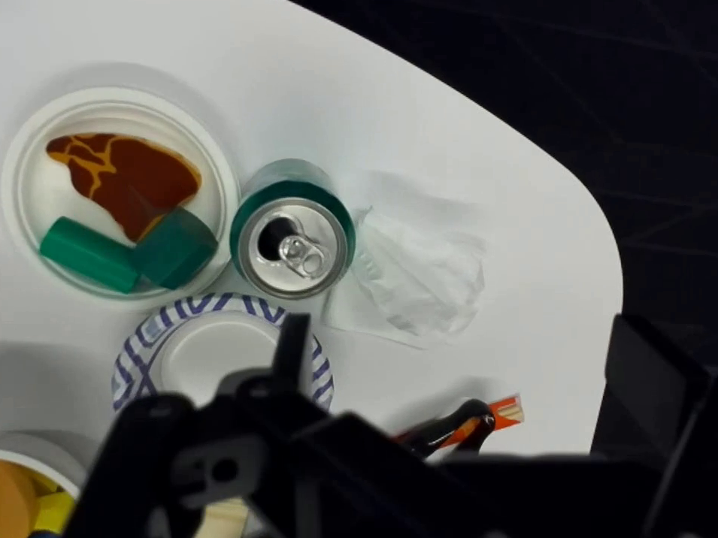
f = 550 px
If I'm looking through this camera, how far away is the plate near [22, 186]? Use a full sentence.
The camera is separated from the plate near [22, 186] by 35.7 cm.
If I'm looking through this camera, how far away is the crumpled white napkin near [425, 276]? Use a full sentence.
The camera is separated from the crumpled white napkin near [425, 276] by 41.7 cm.
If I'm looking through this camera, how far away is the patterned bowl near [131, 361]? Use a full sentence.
The camera is separated from the patterned bowl near [131, 361] by 36.9 cm.
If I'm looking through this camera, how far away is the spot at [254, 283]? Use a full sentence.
The camera is separated from the spot at [254, 283] by 27.7 cm.
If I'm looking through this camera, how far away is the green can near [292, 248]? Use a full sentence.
The camera is separated from the green can near [292, 248] by 27.4 cm.
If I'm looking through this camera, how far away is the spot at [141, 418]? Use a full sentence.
The camera is separated from the spot at [141, 418] by 10.3 cm.
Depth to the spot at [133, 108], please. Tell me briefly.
The spot at [133, 108] is at a depth of 34.9 cm.
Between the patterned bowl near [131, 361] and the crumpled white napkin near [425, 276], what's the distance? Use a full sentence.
The 3D distance between the patterned bowl near [131, 361] and the crumpled white napkin near [425, 276] comes to 21.5 cm.
